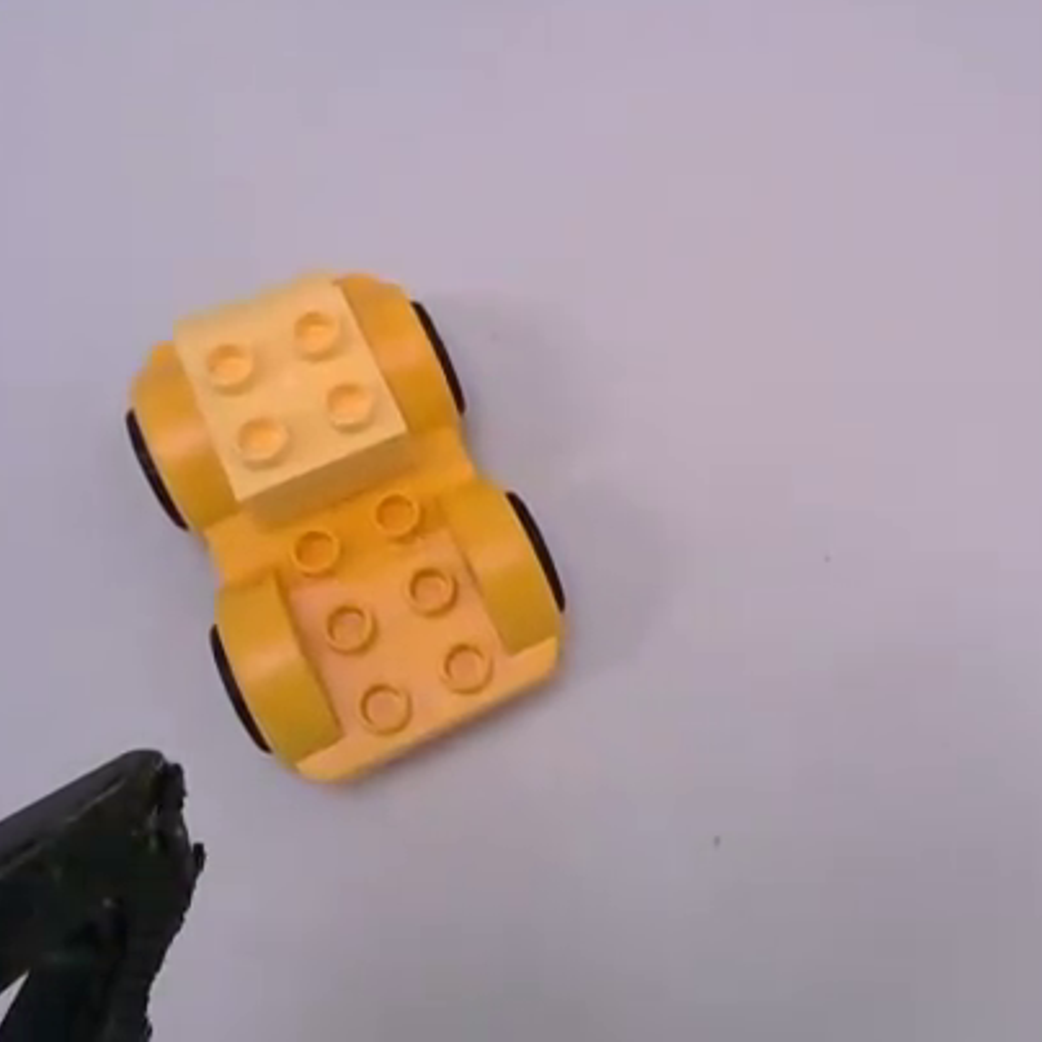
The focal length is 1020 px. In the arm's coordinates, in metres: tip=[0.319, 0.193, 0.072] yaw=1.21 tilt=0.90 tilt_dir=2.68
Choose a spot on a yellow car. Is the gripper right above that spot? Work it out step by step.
Yellow car: pixel (390, 602)
Where the gripper would land: (607, 857)
Gap right in the picture ≈ -0.043 m
Gap up in the picture ≈ 0.043 m
Picture right, in the arm's axes = (cos(yaw), sin(yaw)) = (cos(1.21), sin(1.21)) = (0.353, 0.936)
Picture up, in the arm's axes = (-sin(yaw), cos(yaw)) = (-0.936, 0.353)
Move = gap right × picture right + gap up × picture up = -0.043 × (0.353, 0.936) + 0.043 × (-0.936, 0.353) = (-0.055, -0.025) m
New position = tip + move = (0.319, 0.193) + (-0.055, -0.025) = (0.264, 0.168) m
Distance to move = √((-0.055)² + (-0.025)²) = 0.060 m
Lined up (within 0.02 m)? 0.060 ≥ 0.02, so no
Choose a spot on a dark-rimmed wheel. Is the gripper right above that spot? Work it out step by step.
Dark-rimmed wheel: pixel (223, 669)
Where the gripper would land: (607, 857)
Gap right in the picture ≈ -0.069 m
Gap up in the picture ≈ 0.028 m
Picture right, in the arm's axes = (cos(yaw), sin(yaw)) = (cos(1.21), sin(1.21)) = (0.353, 0.936)
Picture up, in the arm's axes = (-sin(yaw), cos(yaw)) = (-0.936, 0.353)
Move = gap right × picture right + gap up × picture up = -0.069 × (0.353, 0.936) + 0.028 × (-0.936, 0.353) = (-0.051, -0.055) m
New position = tip + move = (0.319, 0.193) + (-0.051, -0.055) = (0.268, 0.138) m
Distance to move = √((-0.051)² + (-0.055)²) = 0.075 m
Lined up (within 0.02 m)? 0.075 ≥ 0.02, so no
